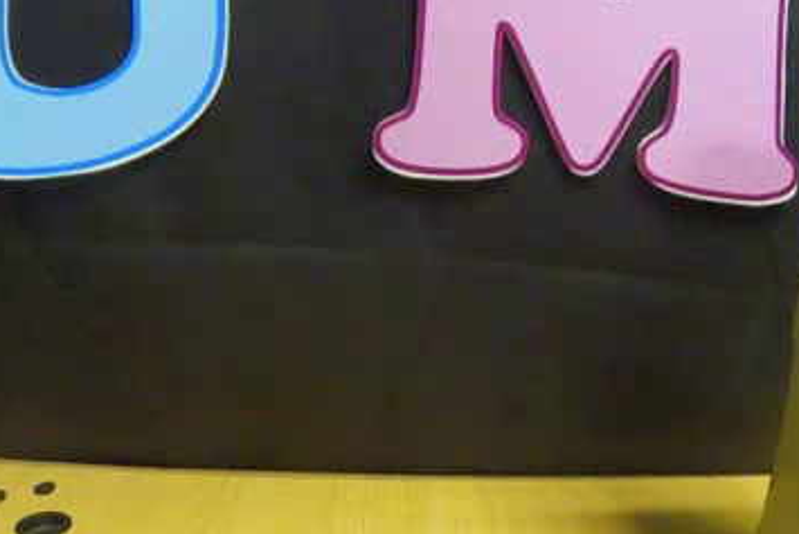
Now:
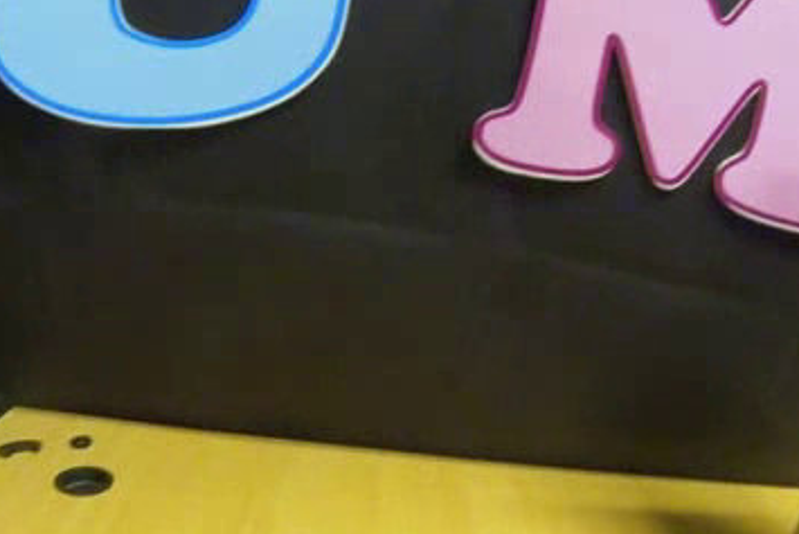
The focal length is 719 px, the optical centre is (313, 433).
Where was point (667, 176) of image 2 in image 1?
[583, 162]
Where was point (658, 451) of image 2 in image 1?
[624, 449]
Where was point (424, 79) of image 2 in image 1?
[317, 93]
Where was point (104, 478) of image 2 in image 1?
[63, 522]
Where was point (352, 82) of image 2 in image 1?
[246, 106]
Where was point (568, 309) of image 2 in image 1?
[503, 311]
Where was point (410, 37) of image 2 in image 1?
[297, 55]
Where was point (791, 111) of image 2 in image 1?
[707, 78]
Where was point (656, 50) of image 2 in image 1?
[550, 33]
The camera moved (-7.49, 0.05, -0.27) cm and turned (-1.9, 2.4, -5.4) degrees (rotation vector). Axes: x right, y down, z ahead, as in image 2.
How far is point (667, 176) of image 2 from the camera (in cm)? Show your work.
Match in image 1: (583, 162)
Lens distortion: too large to triangulate
Depth by eye ≈ 50.7 cm
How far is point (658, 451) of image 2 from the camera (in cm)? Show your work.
Match in image 1: (624, 449)
Lens distortion: too large to triangulate
Depth by eye ≈ 66.2 cm
